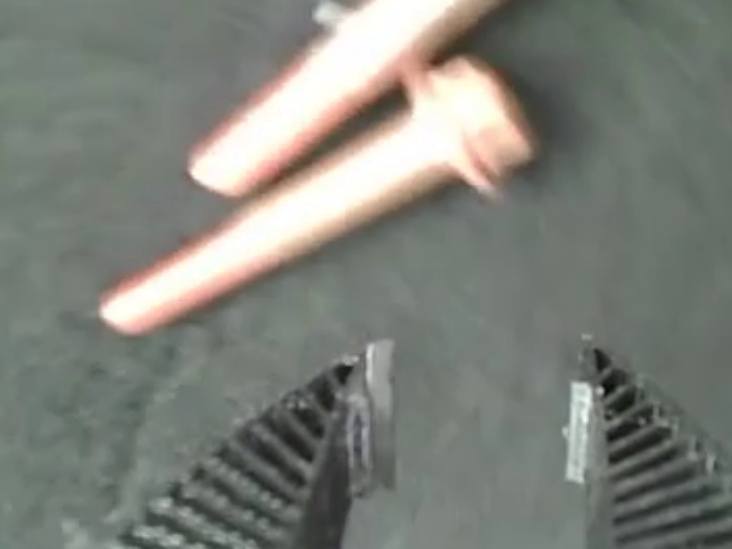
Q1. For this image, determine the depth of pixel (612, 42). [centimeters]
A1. 12.8

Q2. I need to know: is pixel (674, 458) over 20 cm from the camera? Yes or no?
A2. no

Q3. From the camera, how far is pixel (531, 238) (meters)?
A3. 0.144

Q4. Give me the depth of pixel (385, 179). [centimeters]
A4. 13.6

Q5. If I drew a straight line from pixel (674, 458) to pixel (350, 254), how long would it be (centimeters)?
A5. 6.4

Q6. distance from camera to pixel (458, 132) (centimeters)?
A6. 13.0

